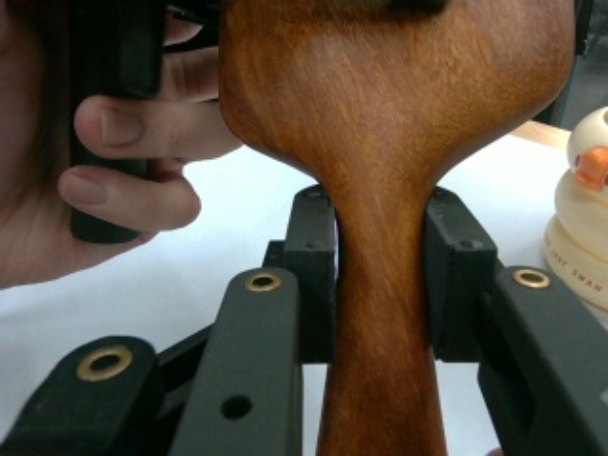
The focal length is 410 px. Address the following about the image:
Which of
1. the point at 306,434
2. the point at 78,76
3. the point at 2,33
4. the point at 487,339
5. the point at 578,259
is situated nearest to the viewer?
the point at 487,339

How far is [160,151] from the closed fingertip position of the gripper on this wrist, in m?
0.073

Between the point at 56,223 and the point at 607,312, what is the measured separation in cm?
27.8

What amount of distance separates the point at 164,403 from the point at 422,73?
0.074 metres

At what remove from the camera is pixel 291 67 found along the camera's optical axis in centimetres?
8.3

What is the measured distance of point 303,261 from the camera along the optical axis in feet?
0.233

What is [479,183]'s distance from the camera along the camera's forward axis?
358 millimetres

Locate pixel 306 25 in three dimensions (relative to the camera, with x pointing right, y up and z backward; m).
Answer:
(0.001, 0.040, -0.082)

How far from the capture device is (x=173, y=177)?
158 mm

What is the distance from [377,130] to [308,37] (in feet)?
0.075

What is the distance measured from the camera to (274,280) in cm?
7.0

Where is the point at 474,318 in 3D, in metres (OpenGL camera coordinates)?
(0.032, -0.017, -0.074)

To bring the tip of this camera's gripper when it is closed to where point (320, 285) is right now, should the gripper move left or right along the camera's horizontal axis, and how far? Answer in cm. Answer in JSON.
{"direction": "left", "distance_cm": 1.7}

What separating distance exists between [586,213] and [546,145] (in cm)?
27.9

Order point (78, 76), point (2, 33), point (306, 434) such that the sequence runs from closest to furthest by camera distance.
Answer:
point (2, 33)
point (78, 76)
point (306, 434)

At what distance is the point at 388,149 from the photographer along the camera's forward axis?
81 mm

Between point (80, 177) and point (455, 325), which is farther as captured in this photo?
point (80, 177)

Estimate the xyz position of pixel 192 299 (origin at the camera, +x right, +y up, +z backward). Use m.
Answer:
(-0.072, -0.047, -0.278)

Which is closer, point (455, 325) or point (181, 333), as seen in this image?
point (455, 325)

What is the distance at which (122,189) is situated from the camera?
13.5cm

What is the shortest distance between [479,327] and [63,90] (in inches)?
5.56

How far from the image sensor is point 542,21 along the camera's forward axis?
0.078 m

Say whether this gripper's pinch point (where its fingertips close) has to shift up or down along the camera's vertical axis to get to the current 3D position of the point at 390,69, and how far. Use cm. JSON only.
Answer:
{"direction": "up", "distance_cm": 3.8}

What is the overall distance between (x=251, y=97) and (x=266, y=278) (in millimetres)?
38

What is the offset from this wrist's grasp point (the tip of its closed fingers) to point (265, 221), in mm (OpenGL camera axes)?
(-51, 12, -234)

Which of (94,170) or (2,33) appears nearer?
(2,33)

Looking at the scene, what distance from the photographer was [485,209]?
1.064 ft
